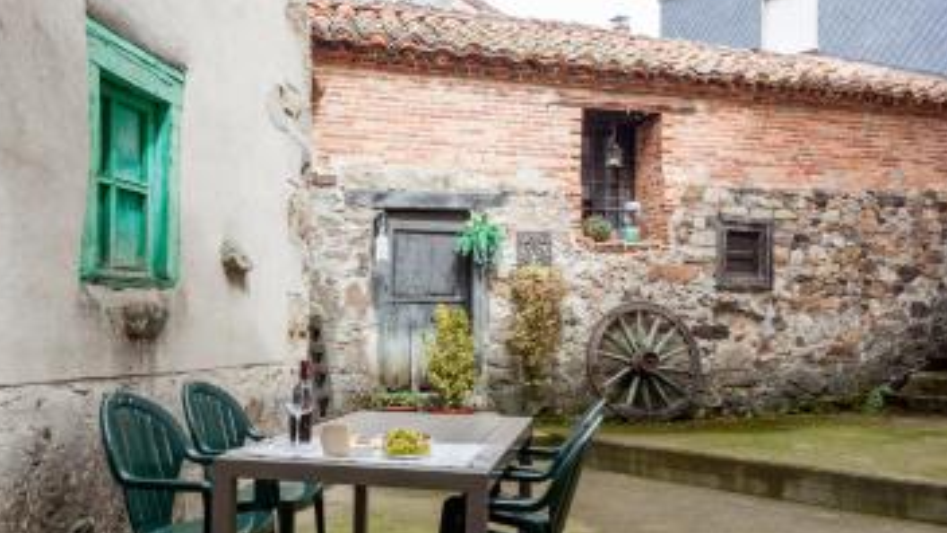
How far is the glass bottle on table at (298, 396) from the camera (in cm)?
281.6
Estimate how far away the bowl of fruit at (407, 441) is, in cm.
260.2
